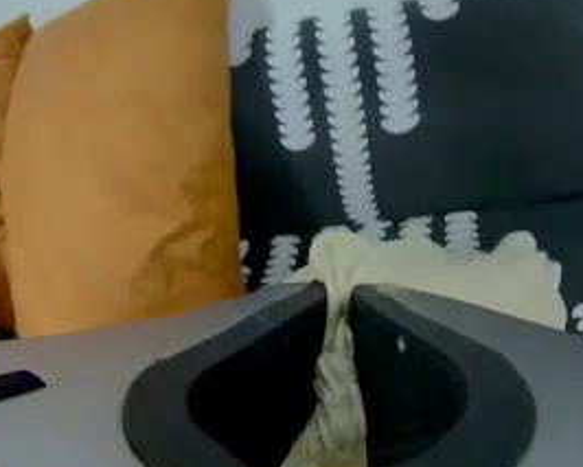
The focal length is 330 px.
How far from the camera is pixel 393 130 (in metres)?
0.371

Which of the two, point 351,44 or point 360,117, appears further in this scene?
point 360,117

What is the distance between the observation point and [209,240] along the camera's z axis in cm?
33.6

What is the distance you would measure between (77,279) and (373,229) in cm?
38.0

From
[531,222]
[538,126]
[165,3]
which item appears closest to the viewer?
[165,3]

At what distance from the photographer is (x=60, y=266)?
0.345m

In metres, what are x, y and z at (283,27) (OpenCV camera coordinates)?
(-0.016, -0.253, 0.357)

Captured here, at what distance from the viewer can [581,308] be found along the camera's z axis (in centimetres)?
29.4

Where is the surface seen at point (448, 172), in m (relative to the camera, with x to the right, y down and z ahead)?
(0.203, -0.072, 0.394)

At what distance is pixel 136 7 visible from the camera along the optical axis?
29.5 centimetres

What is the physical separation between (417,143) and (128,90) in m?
0.338

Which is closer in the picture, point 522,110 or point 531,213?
point 522,110

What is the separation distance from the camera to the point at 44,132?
0.346 meters

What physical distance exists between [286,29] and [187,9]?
125mm

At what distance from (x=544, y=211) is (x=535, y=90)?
0.182 meters

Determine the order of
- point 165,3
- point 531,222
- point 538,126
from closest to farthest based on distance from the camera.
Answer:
1. point 165,3
2. point 538,126
3. point 531,222

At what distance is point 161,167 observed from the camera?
30.9 centimetres

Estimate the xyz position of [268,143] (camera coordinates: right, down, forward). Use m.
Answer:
(-0.032, -0.115, 0.424)

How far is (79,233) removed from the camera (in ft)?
1.084

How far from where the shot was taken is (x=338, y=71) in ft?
1.142

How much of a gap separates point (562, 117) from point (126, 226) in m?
0.515

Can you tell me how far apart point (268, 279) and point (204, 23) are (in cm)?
35.3
